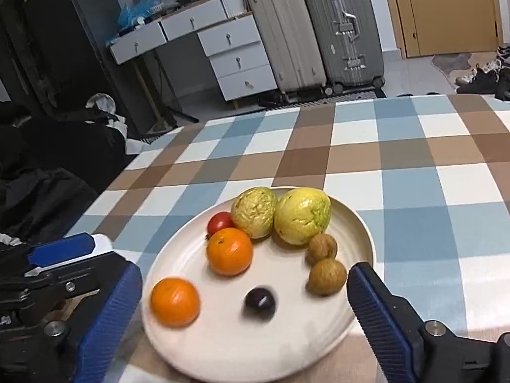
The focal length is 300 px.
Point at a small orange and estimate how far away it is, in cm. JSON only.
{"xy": [229, 251], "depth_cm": 25.1}
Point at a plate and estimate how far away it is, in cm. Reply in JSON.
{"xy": [226, 348], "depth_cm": 20.8}
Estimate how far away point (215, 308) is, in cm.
24.3
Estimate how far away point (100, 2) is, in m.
1.769
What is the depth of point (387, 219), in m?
0.261
